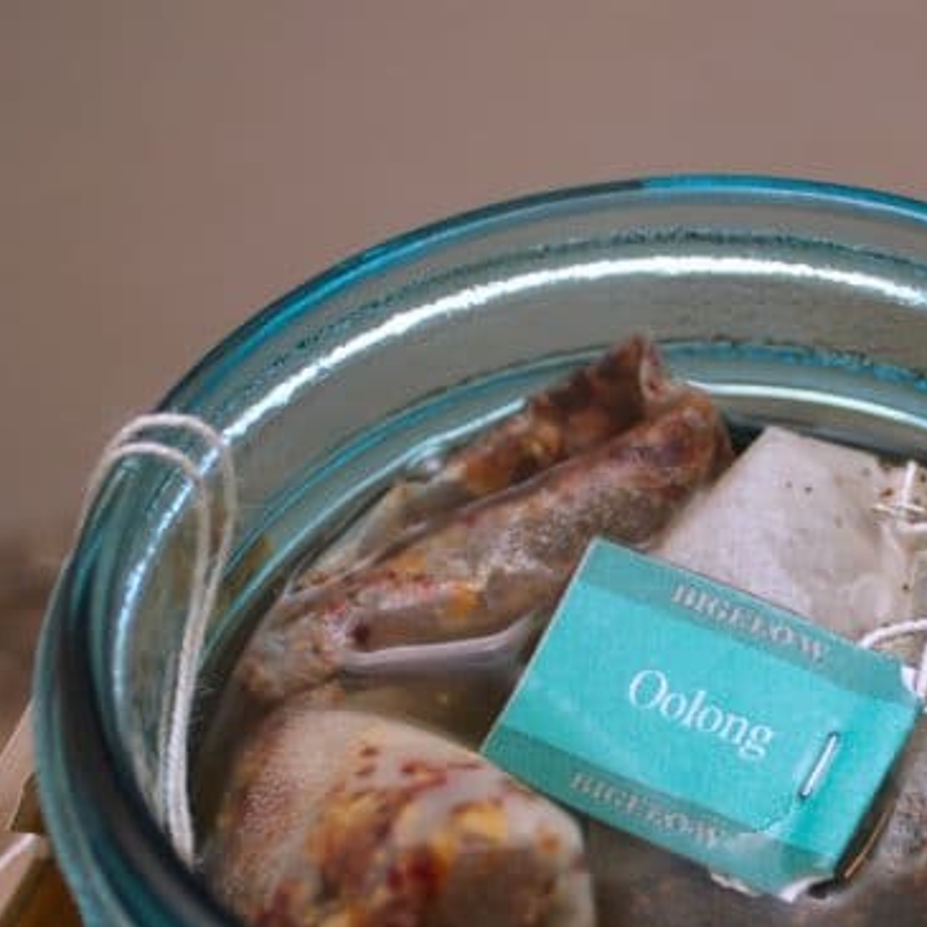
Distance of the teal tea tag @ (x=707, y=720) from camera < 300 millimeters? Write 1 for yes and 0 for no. 1
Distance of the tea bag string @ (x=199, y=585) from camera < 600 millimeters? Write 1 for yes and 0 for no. 1
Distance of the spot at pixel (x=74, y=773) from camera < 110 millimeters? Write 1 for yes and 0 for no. 0
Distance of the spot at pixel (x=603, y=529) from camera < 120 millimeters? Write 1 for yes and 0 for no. 0
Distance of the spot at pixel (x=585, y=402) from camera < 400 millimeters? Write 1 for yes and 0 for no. 1
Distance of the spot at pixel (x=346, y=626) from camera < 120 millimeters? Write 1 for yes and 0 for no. 0
